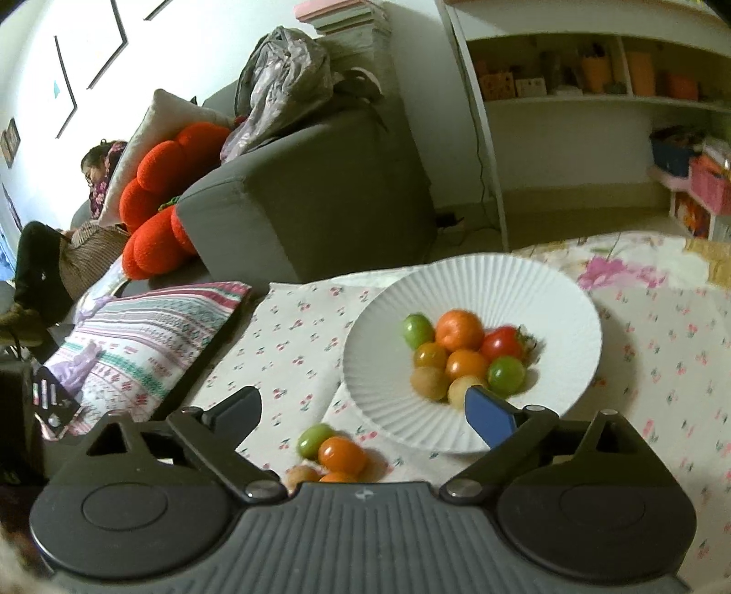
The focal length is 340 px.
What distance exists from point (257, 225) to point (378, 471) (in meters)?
0.341

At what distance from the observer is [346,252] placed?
1.886 ft

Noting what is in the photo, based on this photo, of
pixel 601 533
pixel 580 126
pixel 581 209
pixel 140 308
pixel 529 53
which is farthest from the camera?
pixel 581 209

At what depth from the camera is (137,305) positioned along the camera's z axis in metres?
0.511

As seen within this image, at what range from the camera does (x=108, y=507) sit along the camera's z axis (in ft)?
0.122

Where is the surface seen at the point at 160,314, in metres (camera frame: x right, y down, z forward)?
(-0.302, 0.005, 0.441)

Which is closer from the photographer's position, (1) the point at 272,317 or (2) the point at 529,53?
(1) the point at 272,317

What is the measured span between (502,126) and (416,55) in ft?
1.215

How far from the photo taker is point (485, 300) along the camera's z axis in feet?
1.014

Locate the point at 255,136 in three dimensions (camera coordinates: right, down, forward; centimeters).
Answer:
(-20.4, -32.8, 55.7)

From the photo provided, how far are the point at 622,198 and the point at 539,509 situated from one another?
1368mm

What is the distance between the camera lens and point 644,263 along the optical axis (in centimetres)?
28.8

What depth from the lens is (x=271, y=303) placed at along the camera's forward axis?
0.461m

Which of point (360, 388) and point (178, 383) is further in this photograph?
point (178, 383)

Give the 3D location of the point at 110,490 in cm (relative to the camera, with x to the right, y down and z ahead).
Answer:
(-4.5, 3.2, 4.1)

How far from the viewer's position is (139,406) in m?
0.325

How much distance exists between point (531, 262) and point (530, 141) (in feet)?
3.099

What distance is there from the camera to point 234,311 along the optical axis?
19.00 inches

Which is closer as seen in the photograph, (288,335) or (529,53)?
(288,335)

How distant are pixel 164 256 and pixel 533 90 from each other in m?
1.056

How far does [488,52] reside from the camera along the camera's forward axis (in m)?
0.769

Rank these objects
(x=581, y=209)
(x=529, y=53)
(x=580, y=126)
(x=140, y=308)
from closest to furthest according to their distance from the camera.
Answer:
(x=140, y=308) → (x=529, y=53) → (x=580, y=126) → (x=581, y=209)

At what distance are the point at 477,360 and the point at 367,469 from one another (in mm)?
116
